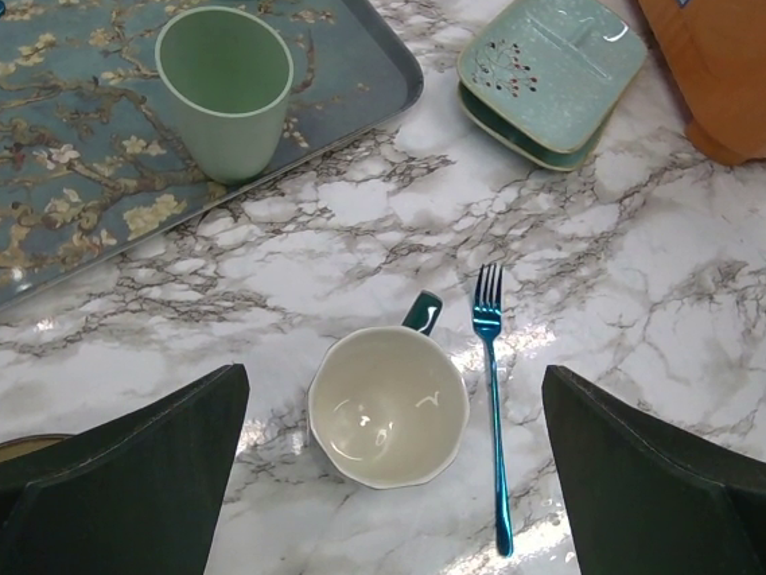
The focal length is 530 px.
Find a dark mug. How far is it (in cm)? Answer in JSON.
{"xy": [387, 411], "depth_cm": 37.0}
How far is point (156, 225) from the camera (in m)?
0.377
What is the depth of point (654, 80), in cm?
57.1
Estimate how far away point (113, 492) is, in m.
0.085
